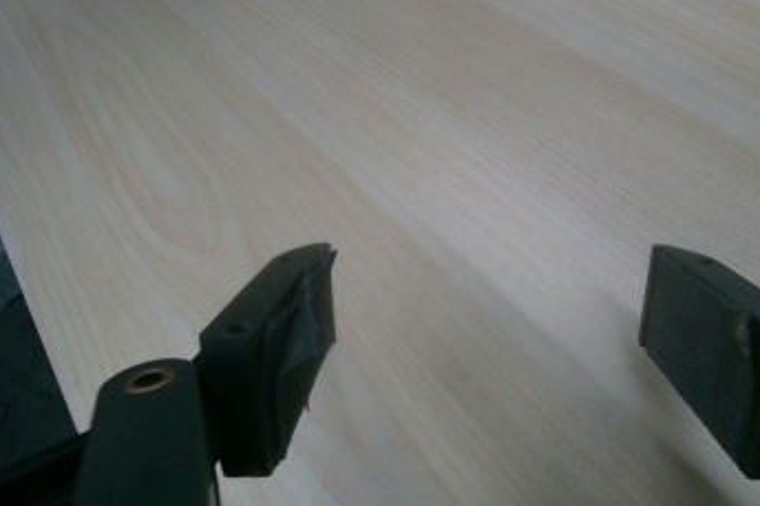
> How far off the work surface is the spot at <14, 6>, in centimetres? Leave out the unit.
0.0
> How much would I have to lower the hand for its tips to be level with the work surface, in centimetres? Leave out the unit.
2.4
